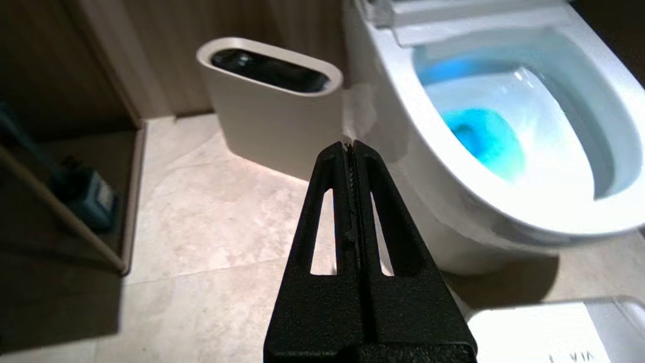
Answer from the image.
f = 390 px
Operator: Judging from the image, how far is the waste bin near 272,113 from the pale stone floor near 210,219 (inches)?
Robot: 12.5 inches
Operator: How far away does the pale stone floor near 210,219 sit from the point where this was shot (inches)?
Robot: 37.9 inches
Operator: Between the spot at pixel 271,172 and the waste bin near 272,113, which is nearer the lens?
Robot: the waste bin near 272,113
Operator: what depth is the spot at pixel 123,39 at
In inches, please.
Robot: 36.2 inches
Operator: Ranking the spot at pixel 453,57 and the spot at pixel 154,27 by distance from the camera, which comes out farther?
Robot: the spot at pixel 154,27
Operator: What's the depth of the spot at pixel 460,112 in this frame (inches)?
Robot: 33.0 inches
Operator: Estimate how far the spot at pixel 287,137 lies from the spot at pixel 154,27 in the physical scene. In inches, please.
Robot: 16.3 inches
